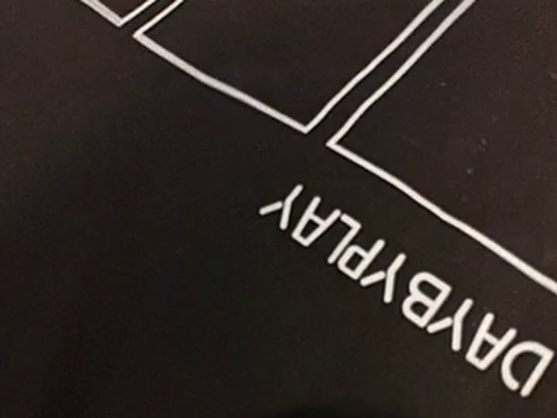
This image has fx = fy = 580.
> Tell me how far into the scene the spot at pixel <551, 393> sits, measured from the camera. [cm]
10.1 centimetres
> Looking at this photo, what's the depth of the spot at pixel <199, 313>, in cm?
12.4 centimetres
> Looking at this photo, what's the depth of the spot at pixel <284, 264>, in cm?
12.6 centimetres
